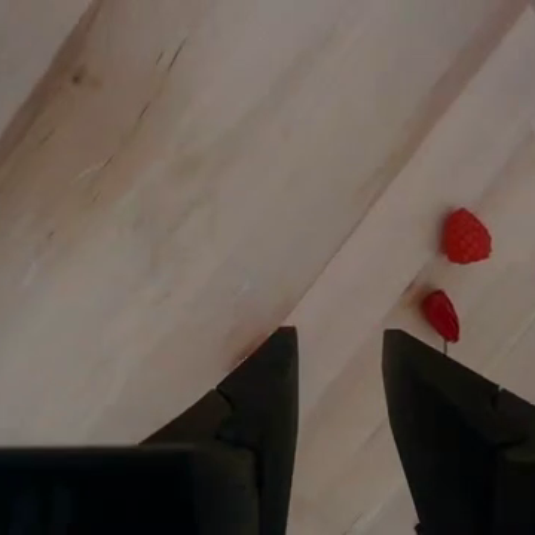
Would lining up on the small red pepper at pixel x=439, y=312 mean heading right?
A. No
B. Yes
B. Yes
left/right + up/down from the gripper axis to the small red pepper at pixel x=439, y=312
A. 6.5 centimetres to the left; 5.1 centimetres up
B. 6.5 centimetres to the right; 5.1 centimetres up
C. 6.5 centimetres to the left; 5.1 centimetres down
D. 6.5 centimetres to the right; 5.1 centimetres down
D. 6.5 centimetres to the right; 5.1 centimetres down
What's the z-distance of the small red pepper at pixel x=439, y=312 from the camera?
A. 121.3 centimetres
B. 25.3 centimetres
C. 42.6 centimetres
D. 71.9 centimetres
B. 25.3 centimetres
